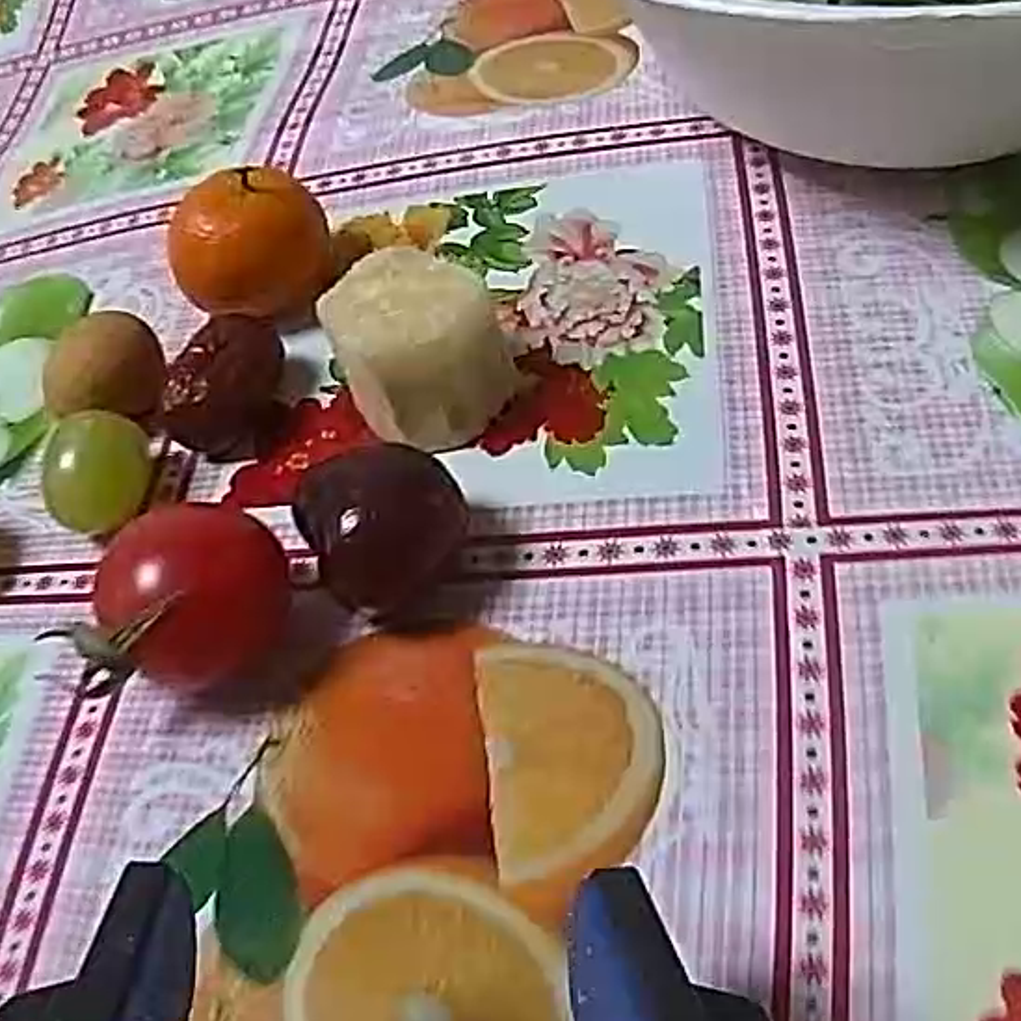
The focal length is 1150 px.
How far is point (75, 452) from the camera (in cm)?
22.2
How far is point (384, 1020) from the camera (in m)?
0.154
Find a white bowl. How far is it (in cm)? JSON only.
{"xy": [882, 64], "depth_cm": 17.7}
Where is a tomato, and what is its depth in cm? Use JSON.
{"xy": [194, 588], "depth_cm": 18.3}
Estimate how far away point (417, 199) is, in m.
0.265
